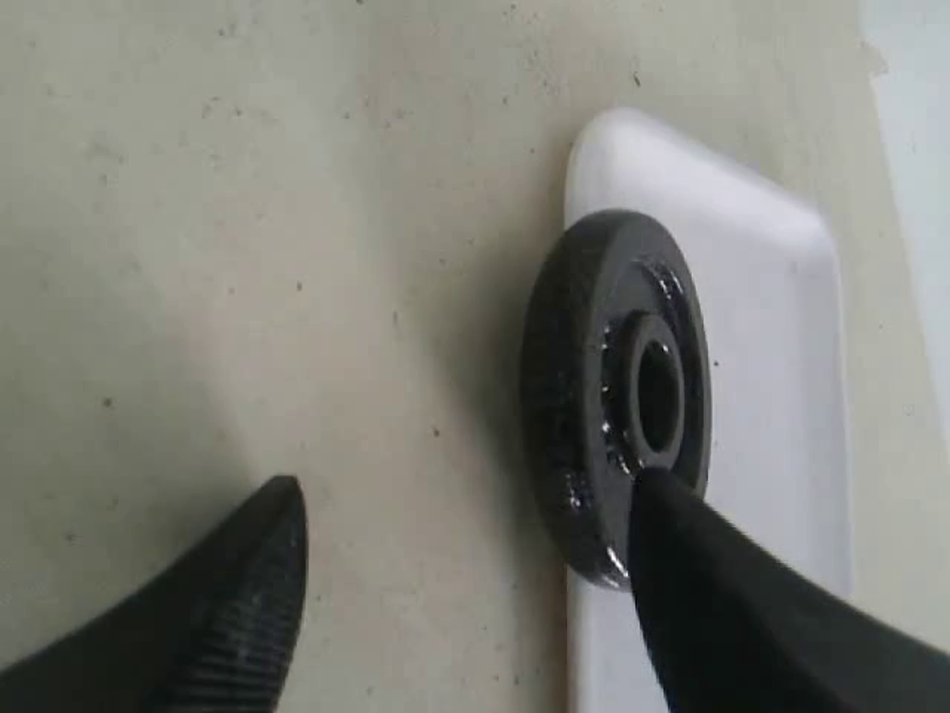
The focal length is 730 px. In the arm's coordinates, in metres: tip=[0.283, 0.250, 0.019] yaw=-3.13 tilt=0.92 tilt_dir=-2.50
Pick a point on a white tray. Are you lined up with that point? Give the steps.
White tray: pixel (757, 248)
Spot straight below the gripper: (353, 503)
Error right in the image ≈ 0.195 m
Error up in the image ≈ 0.086 m
Image right, in the arm's axes = (cos(yaw), sin(yaw)) = (cos(-3.13), sin(-3.13)) = (-1.000, -0.012)
Image up, in the arm's axes = (-sin(yaw), cos(yaw)) = (0.012, -1.000)
Move = error right × image right + error up × image up = 0.195 × (-1.000, -0.012) + 0.086 × (0.012, -1.000) = (-0.194, -0.088) m
New position = tip + move = (0.283, 0.250) + (-0.194, -0.088) = (0.089, 0.162) m
Length of the move = √((-0.194)² + (-0.088)²) = 0.213 m
Lined up (within 0.02 m)? 0.213 ≥ 0.02, so no
